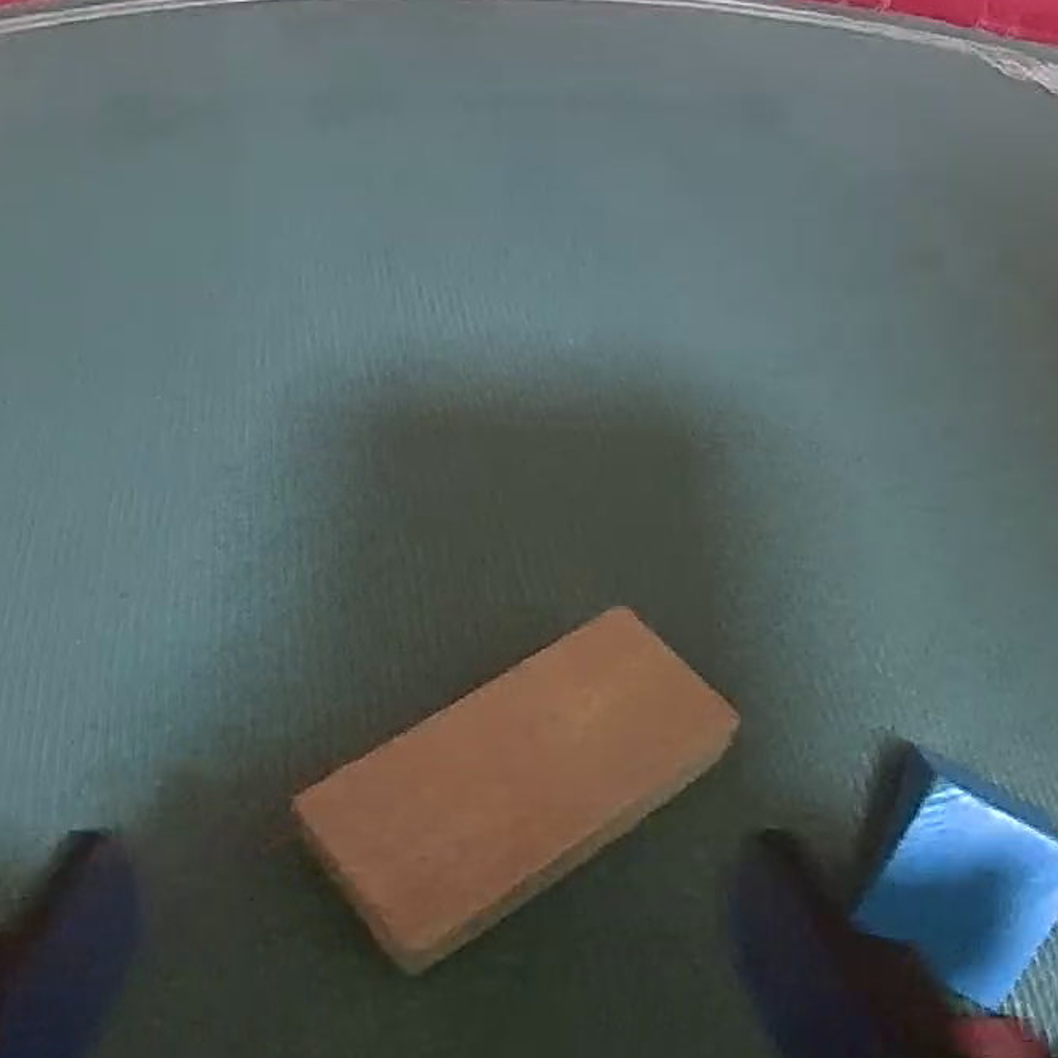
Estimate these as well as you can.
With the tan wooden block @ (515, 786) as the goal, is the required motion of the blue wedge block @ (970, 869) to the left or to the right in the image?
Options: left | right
left
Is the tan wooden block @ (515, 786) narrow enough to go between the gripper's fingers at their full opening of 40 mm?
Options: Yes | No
Yes
